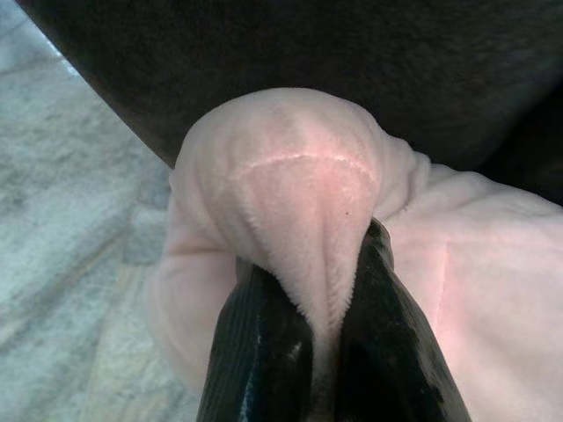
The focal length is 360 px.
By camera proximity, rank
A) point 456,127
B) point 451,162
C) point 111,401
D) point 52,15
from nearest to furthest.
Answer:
point 52,15, point 456,127, point 451,162, point 111,401

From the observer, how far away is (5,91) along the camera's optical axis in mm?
547

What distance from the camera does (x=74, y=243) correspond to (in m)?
0.454

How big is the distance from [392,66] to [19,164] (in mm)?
557

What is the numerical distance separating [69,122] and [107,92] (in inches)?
17.30

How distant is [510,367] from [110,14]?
6.47 inches

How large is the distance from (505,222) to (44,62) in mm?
685

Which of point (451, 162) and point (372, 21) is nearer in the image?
point (372, 21)

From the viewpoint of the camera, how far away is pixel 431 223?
11.8 centimetres

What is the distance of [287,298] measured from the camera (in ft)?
0.192

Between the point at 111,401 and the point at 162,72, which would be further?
the point at 111,401

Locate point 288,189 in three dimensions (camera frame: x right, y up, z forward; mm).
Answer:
(1, 3, 58)

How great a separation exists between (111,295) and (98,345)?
0.057 metres

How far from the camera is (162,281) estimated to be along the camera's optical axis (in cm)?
12.0

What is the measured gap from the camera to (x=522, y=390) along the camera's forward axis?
9.7 centimetres

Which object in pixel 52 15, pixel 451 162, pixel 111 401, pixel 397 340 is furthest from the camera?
pixel 111 401

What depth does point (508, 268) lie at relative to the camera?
108mm

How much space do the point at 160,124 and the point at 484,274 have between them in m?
0.154

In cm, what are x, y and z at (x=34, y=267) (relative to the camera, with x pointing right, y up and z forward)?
(-31.3, -7.2, 44.4)

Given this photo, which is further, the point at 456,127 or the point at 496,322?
the point at 456,127

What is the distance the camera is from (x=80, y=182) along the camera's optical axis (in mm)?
487

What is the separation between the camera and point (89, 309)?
1.393 feet

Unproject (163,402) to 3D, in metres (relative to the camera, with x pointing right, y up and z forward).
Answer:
(-0.133, -0.211, 0.388)
